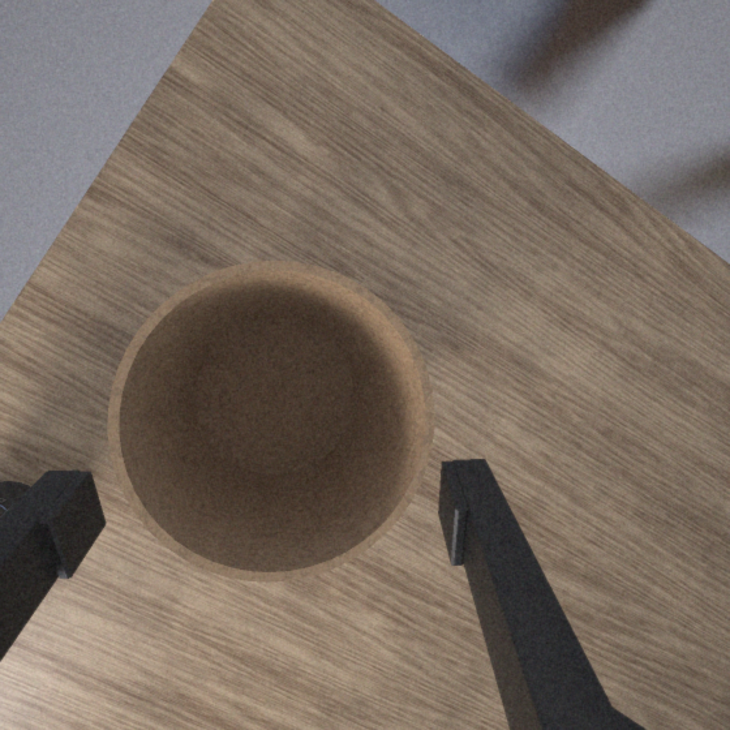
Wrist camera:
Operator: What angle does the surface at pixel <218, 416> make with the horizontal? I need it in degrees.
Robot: ~0°
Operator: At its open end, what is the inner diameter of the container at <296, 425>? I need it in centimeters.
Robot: ~12 cm
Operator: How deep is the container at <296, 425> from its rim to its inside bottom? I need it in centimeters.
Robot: ~15 cm
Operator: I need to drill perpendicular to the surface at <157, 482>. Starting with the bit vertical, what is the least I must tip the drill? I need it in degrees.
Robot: ~89°
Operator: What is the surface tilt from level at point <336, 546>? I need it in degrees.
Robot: ~90°
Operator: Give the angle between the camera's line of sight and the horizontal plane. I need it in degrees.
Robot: ~79°
